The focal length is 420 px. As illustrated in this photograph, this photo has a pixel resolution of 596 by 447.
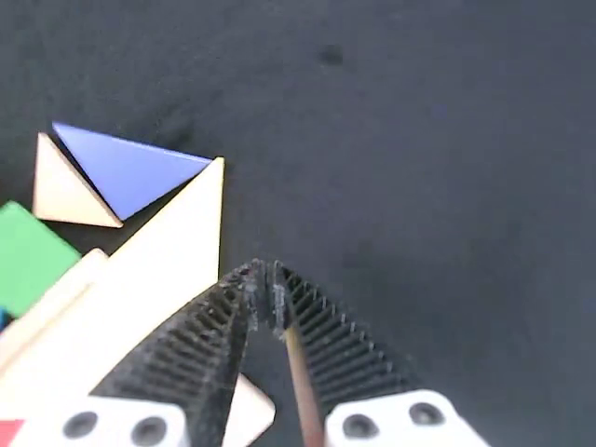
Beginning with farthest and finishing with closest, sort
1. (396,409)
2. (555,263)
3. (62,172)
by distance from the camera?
(555,263), (62,172), (396,409)

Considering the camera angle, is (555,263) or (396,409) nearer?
(396,409)

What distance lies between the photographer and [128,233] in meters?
0.207

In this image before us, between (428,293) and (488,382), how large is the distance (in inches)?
2.76

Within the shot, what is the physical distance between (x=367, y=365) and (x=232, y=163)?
14.2 cm

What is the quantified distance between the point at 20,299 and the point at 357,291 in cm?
16.2

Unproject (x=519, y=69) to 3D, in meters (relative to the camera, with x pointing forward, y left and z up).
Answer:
(0.233, -0.124, 0.081)

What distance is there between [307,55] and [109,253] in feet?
0.449

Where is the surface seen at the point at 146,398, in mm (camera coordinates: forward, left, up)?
(79, 27, -34)

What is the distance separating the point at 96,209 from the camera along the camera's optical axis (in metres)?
0.199

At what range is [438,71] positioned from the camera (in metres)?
0.224

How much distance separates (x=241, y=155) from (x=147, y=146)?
44mm

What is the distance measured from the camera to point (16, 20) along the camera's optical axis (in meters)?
0.184

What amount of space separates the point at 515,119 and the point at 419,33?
74mm

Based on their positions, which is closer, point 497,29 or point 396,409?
point 396,409

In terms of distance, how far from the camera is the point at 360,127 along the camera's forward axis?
219 millimetres

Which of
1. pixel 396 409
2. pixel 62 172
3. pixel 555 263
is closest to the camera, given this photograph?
pixel 396 409

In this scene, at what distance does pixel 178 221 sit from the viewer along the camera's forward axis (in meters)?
0.206

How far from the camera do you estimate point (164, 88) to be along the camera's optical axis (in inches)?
7.86

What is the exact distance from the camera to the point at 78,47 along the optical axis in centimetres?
19.0

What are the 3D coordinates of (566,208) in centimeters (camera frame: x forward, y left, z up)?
(24.9, -16.1, 0.5)

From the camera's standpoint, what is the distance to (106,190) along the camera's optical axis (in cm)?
19.8
